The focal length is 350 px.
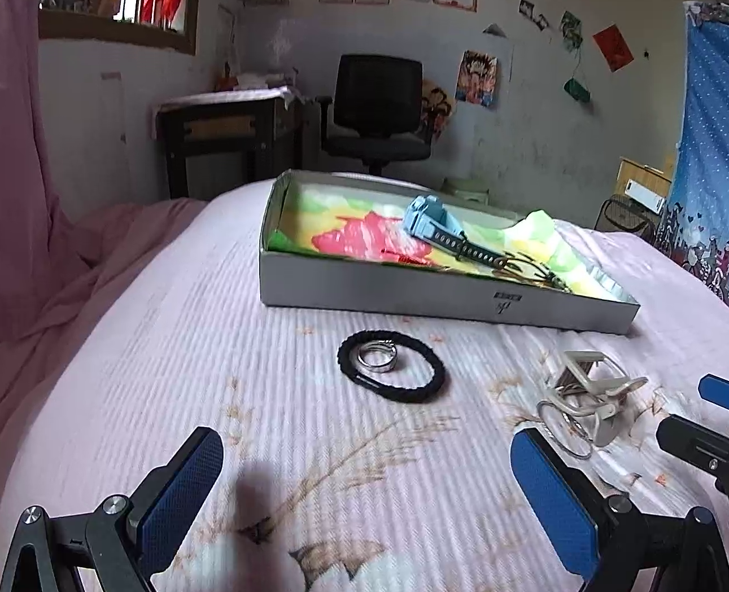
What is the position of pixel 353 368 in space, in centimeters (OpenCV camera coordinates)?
(-0.5, 3.5, 16.5)

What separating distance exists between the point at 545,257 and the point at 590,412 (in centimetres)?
28.5

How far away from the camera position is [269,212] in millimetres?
268

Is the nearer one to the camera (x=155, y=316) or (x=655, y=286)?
(x=155, y=316)

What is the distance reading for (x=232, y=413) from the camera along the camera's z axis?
137 mm

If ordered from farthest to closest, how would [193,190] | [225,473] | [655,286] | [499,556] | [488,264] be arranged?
[193,190] > [655,286] > [488,264] > [225,473] > [499,556]

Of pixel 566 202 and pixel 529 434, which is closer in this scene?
pixel 529 434

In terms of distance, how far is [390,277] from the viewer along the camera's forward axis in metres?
0.209

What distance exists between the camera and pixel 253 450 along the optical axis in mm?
122

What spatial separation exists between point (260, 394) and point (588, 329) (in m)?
0.275

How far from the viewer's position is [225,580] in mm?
76

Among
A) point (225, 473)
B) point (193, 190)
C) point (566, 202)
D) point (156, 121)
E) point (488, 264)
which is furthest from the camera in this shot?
point (566, 202)

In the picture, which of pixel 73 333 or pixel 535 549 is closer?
pixel 535 549

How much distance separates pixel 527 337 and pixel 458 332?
0.063m

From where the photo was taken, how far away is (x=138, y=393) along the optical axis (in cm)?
14.3

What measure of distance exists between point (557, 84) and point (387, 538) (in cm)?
266.6

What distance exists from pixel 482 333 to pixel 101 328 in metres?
0.271

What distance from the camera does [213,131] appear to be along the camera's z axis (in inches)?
35.47

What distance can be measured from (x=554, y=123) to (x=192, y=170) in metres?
2.254

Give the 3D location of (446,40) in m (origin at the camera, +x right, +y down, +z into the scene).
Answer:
(0.496, -1.601, 1.684)

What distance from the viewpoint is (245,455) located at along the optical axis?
120 mm

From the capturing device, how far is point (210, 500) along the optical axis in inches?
3.98

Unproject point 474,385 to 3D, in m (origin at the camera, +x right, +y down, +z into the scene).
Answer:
(0.059, 0.047, 0.175)
